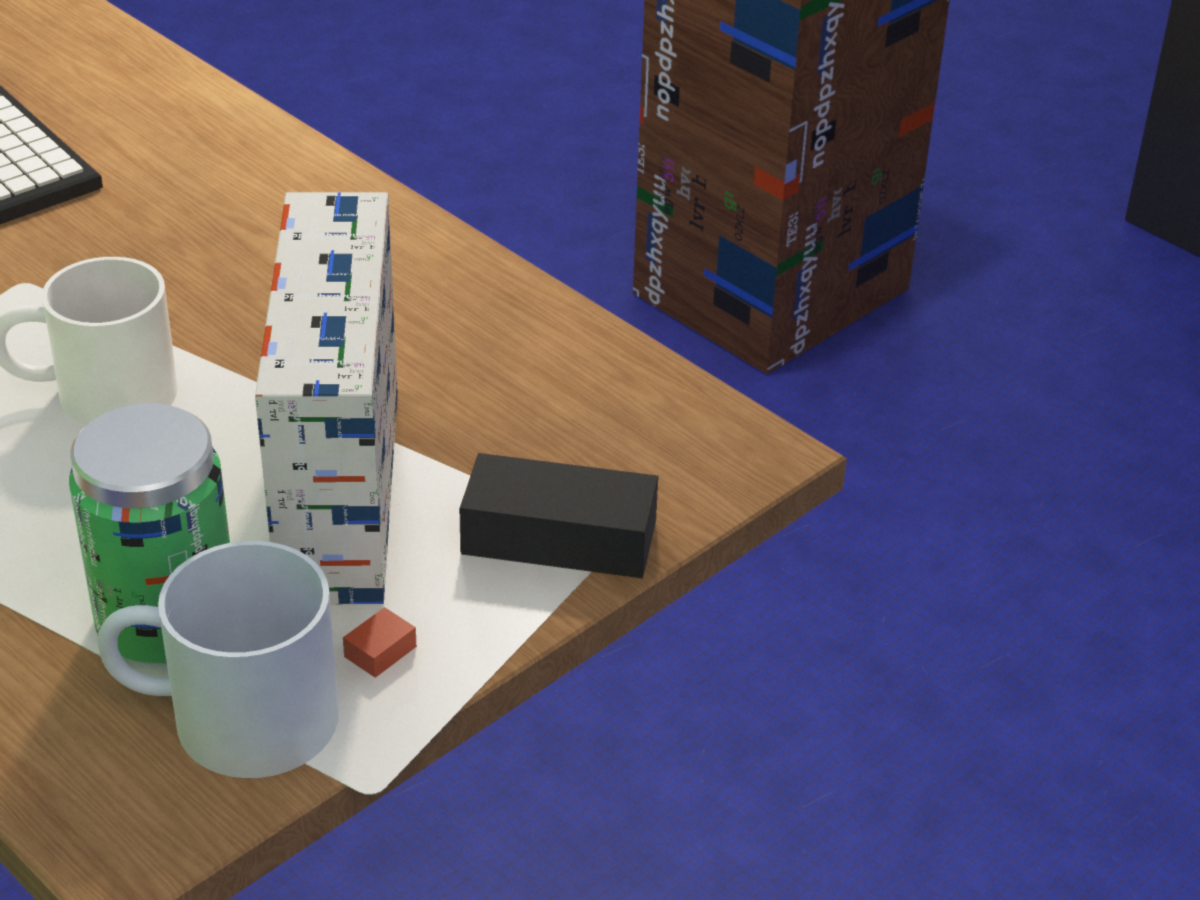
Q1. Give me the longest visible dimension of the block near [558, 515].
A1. about 0.4 feet

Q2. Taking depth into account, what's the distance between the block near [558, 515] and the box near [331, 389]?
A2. about 0.6 feet

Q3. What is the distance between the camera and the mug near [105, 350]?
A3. about 4.2 feet

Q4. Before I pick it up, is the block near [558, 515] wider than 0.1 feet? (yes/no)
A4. yes

